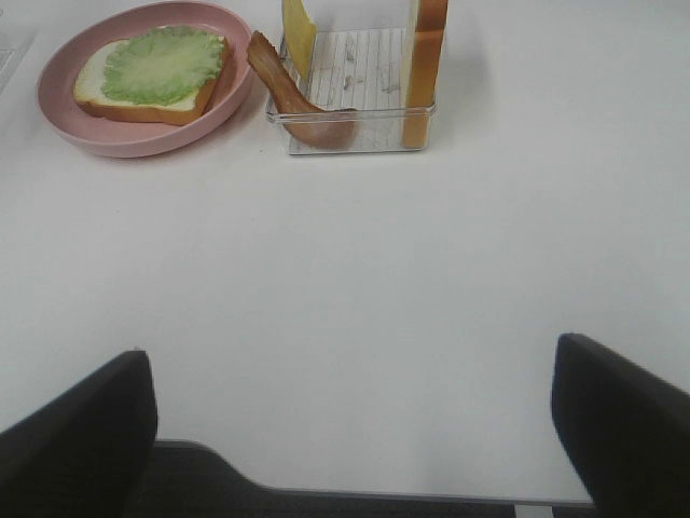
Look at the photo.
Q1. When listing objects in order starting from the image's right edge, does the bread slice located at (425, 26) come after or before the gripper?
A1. before

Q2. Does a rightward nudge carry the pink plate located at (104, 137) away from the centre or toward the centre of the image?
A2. toward the centre

